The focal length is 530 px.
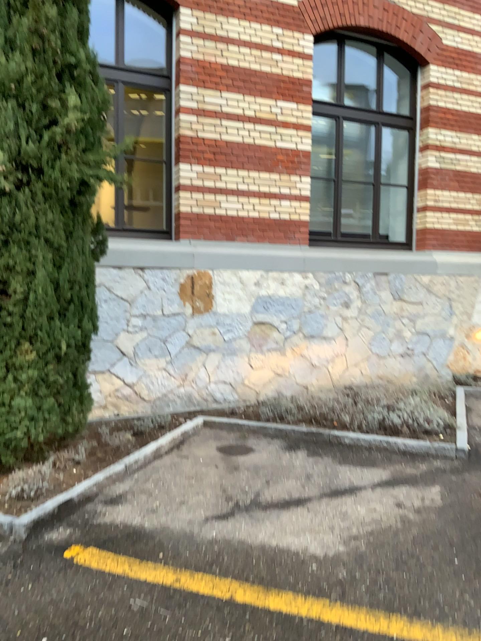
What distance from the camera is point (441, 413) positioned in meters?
4.80

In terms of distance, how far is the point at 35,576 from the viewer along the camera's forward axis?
2.62 meters

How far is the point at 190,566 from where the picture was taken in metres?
2.74

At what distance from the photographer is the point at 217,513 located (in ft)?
10.9

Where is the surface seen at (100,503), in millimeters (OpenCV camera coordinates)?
(-888, 1211, 3404)

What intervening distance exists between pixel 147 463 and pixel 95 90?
272 centimetres

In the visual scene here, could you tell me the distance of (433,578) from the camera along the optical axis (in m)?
2.61

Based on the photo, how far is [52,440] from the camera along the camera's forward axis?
150 inches

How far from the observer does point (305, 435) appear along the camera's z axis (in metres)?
4.81

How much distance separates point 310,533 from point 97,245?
245 cm

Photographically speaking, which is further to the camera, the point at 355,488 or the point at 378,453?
the point at 378,453

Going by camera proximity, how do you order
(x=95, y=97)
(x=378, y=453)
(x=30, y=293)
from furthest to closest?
(x=378, y=453) → (x=95, y=97) → (x=30, y=293)

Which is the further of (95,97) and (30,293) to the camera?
(95,97)

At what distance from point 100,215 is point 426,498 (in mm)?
2922

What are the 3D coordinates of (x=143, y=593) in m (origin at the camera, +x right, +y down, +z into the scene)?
(-0.45, 1.30, 2.48)

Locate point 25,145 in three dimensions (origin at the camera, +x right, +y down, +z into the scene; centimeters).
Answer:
(-130, -102, 324)

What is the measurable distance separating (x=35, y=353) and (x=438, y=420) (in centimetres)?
342

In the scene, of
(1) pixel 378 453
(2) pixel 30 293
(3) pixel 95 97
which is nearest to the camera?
(2) pixel 30 293

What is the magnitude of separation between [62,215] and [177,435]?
2222 millimetres

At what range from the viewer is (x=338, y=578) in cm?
262

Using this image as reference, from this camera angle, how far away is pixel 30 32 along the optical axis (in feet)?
10.4

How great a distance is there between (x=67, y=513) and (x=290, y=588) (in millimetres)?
1465
